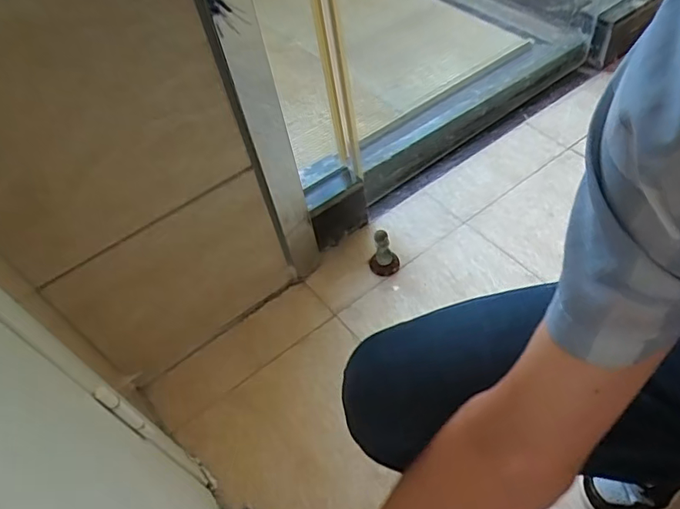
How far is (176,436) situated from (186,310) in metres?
0.182

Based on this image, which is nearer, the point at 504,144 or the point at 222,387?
the point at 222,387

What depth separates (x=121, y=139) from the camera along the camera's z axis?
0.591m

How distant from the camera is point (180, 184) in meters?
0.661

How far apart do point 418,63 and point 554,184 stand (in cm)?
47.6

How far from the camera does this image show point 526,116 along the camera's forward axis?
1.098 meters

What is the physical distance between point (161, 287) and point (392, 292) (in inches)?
14.03

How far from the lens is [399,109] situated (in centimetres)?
116.5

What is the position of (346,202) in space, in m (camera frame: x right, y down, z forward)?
(0.012, -0.090, 0.901)

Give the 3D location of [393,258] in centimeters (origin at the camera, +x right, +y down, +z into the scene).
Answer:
(9.6, 0.7, 91.3)

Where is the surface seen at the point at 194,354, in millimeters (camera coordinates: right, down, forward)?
(-228, 157, 844)

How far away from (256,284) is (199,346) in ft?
0.426

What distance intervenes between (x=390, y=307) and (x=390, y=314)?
0.62 inches

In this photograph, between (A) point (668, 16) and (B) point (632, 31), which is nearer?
(A) point (668, 16)

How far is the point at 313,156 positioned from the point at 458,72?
0.399 metres

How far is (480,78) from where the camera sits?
1.204 m

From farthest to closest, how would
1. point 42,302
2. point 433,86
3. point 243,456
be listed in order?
1. point 433,86
2. point 243,456
3. point 42,302

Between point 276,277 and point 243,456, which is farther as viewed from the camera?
point 276,277

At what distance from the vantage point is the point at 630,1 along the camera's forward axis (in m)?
1.130

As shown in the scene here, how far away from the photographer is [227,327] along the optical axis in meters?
0.859

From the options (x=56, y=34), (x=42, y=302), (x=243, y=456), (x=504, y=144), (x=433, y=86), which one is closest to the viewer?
(x=56, y=34)

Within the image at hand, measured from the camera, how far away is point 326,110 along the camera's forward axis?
118.7 cm

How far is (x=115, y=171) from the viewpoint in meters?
0.612
